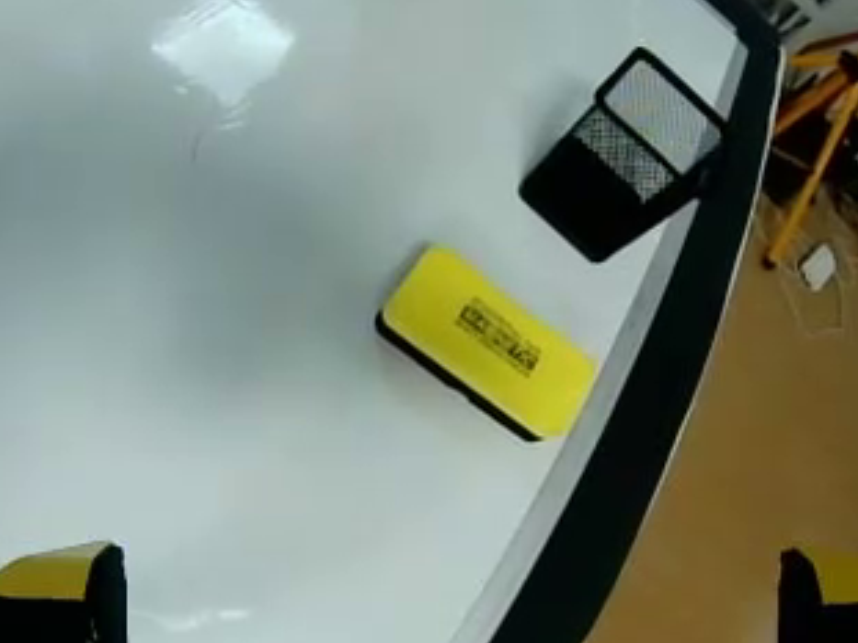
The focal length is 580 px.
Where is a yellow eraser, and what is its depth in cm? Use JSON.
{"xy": [448, 318], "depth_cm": 27.8}
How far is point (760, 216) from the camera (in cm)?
169.2
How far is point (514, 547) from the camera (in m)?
0.277
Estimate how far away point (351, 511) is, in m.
0.256
